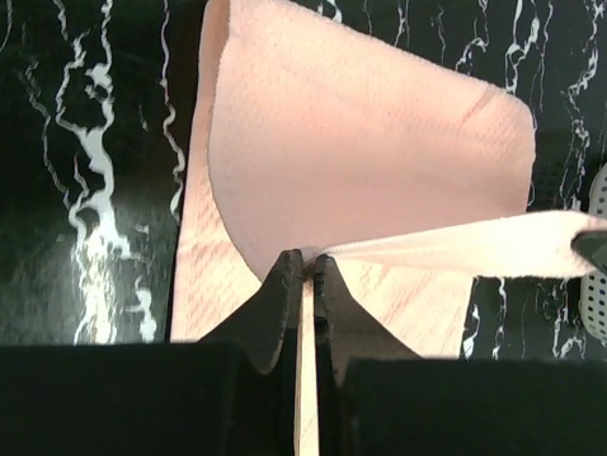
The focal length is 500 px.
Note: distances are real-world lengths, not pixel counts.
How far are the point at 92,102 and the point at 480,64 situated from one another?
0.281m

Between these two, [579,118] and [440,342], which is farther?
[579,118]

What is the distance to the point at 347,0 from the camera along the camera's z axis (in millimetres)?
289

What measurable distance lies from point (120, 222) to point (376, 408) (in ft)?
0.738

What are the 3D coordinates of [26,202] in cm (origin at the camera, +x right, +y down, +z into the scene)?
(-11.9, -1.1, 21.4)

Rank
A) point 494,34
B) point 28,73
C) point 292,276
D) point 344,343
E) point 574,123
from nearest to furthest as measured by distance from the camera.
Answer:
point 344,343, point 292,276, point 28,73, point 494,34, point 574,123

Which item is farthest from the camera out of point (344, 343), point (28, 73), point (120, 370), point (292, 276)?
point (28, 73)

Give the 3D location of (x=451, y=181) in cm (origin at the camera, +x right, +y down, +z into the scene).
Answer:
(10.5, -3.3, 34.6)

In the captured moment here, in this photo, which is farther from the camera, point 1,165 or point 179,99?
point 179,99

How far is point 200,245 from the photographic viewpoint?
0.857 feet

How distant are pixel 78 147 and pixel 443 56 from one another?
25.0cm

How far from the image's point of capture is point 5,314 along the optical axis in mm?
217

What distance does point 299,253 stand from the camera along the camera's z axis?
144mm

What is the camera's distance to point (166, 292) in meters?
0.257

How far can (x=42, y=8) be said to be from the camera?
0.670 feet

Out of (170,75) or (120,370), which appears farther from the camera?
(170,75)

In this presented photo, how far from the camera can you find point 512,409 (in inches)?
1.26

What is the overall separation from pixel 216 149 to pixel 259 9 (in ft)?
0.239

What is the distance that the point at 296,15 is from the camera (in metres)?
0.254

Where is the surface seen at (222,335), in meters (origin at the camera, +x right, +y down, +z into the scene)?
(-0.014, 0.018, 0.086)

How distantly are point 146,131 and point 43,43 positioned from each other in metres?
0.056

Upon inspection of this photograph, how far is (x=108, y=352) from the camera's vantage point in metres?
0.035

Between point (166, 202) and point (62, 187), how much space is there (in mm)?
48
